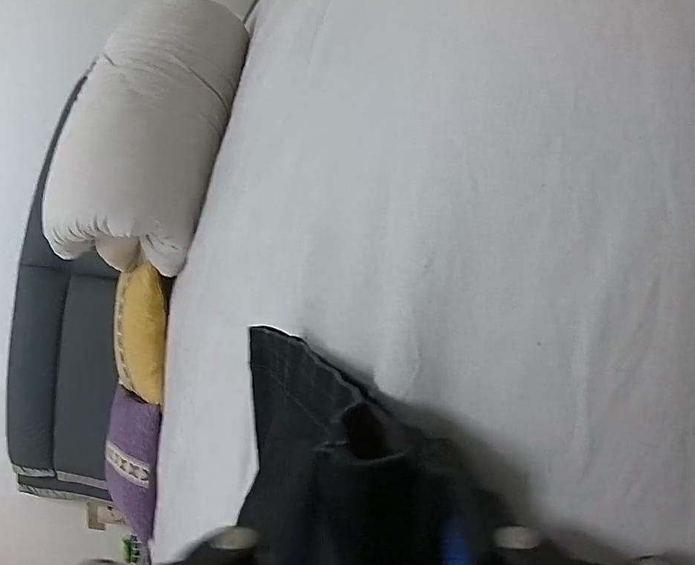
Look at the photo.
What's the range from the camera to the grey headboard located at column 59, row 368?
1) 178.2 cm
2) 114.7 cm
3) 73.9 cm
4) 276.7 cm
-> 1)
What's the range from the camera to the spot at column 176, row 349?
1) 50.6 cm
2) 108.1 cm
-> 2)
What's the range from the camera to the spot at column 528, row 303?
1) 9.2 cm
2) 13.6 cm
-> 2)
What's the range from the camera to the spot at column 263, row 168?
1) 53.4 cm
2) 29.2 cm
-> 1)
